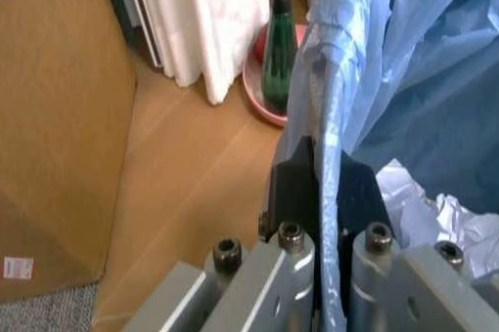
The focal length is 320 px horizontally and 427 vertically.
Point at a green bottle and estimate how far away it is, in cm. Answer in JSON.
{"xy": [280, 51], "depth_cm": 57.7}
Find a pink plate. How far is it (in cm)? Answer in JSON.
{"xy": [251, 67], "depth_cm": 69.6}
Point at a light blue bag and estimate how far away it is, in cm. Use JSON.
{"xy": [452, 55], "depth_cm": 19.2}
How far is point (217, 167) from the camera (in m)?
0.600
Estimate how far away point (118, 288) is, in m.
0.496
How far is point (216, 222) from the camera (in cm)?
54.9
